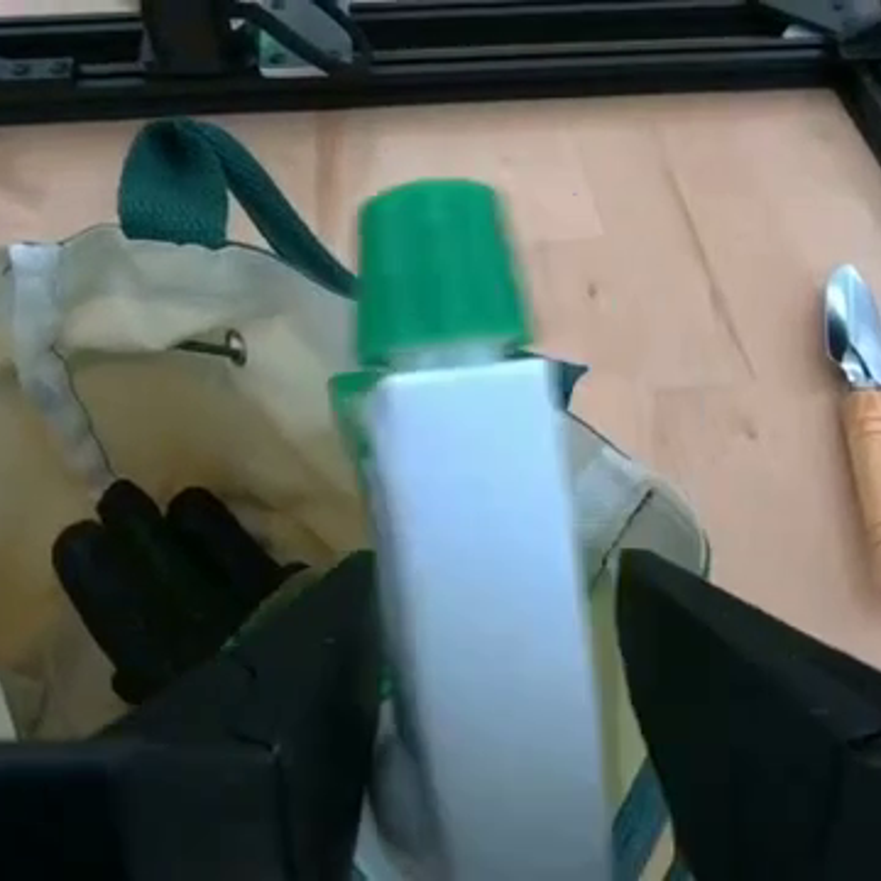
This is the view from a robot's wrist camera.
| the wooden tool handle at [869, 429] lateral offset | right by 169 millimetres |
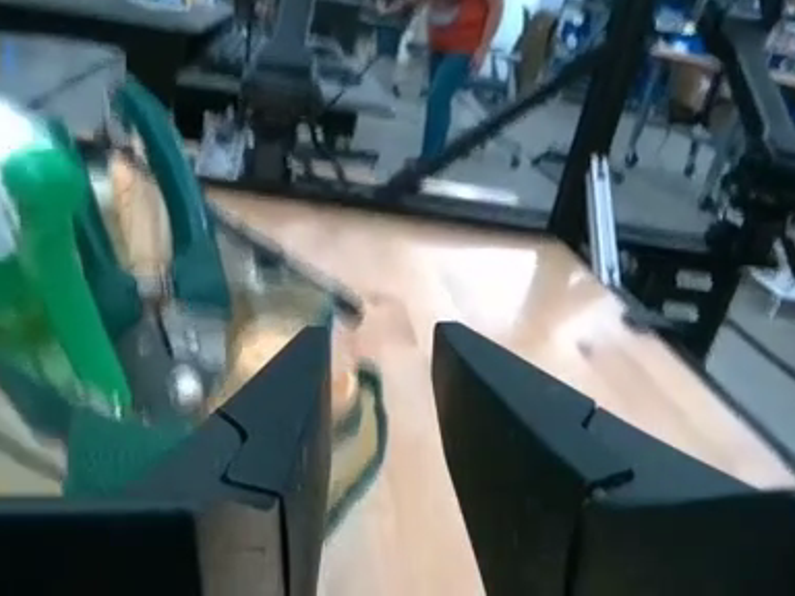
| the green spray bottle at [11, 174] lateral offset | left by 79 millimetres |
